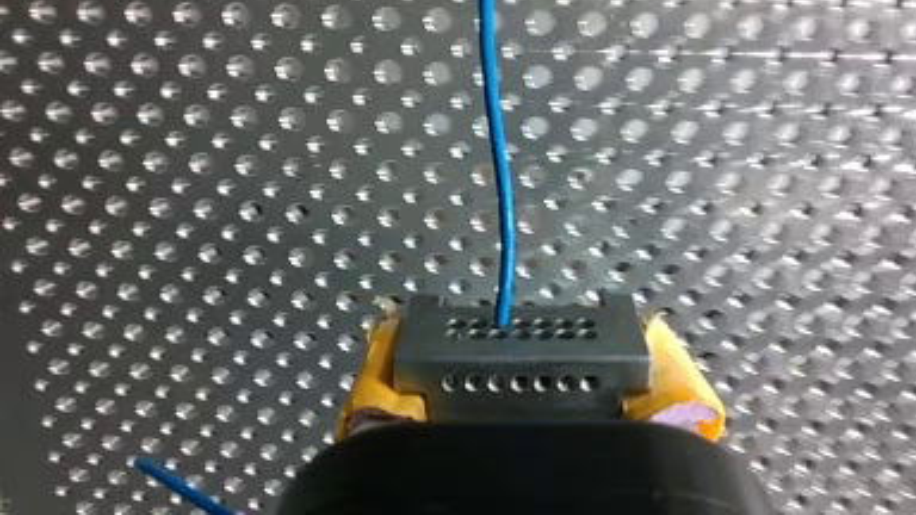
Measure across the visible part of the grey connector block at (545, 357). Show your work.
Real span ≈ 4.1 cm
Endpoints: (394, 357), (647, 357)
Span in the image = 647 - 394 = 253 px
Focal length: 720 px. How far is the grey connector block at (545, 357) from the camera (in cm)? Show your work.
Distance = focal length * real span / span in the image = 720 * 4.1 / 253 = 11.7 cm
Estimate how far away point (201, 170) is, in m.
0.306
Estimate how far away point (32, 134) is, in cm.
30.6
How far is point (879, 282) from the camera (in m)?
0.300
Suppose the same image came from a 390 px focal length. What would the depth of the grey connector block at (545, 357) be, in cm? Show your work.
Distance = focal length * real span / span in the image = 390 * 4.1 / 253 = 6.3 cm
